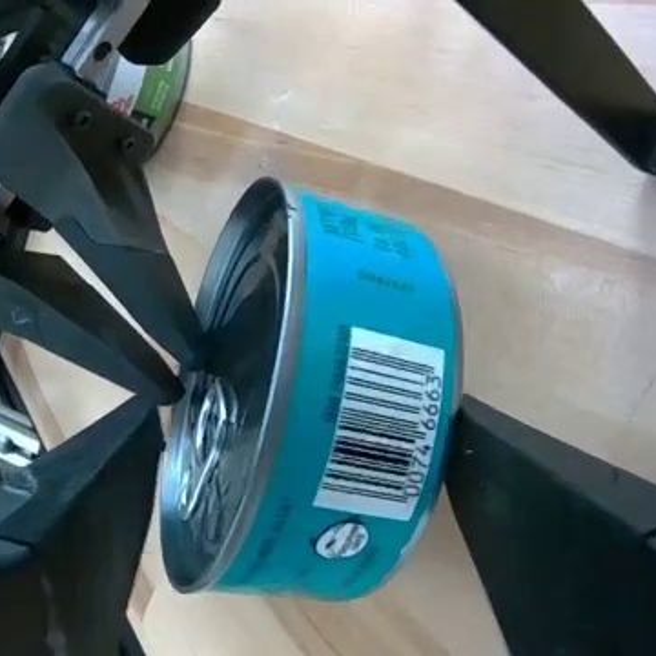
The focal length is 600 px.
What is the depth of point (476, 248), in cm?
13.4
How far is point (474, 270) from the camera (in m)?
0.13
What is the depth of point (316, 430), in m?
0.09
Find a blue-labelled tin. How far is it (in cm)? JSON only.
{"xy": [305, 456], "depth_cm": 9.3}
